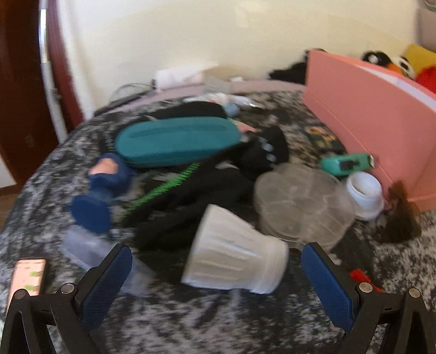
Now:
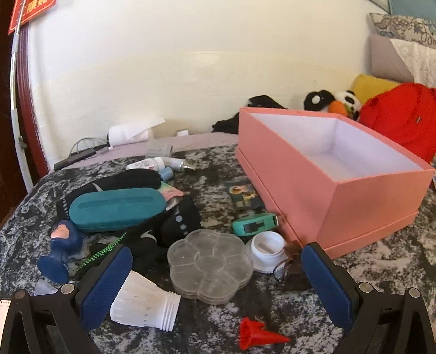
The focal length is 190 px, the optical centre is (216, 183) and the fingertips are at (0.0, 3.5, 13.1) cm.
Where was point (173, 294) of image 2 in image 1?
[276, 239]
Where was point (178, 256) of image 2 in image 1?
[269, 191]
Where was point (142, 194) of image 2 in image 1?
[212, 123]
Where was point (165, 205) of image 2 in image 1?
[239, 136]
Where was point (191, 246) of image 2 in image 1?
[283, 180]
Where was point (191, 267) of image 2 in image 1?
[287, 205]
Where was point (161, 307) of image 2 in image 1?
[264, 257]
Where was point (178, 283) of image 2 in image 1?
[274, 226]
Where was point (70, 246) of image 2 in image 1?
[117, 183]
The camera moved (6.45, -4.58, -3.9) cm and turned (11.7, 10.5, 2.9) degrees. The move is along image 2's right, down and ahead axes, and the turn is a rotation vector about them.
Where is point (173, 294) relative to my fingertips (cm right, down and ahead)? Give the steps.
Match in image 1: (276, 239)
Lens distortion: too large to triangulate
Depth ≈ 16.4 cm
Right of the camera ≈ -4.3 cm
Down from the camera ≈ 11.2 cm
Offset = (right, down, depth) − fingertips = (-4.3, 11.2, 16.4) − (0.0, 3.5, 13.1) = (-4.3, 7.7, 3.3) cm
Between the fingers? no
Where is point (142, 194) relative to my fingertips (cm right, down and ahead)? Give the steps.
Match in image 1: (212, 123)
Lens distortion: too large to triangulate
Depth ≈ 28.4 cm
Right of the camera ≈ -11.6 cm
Down from the camera ≈ 1.7 cm
Offset = (right, down, depth) − fingertips = (-11.6, 1.7, 28.4) − (0.0, 3.5, 13.1) = (-11.6, -1.8, 15.3) cm
Between the fingers? no
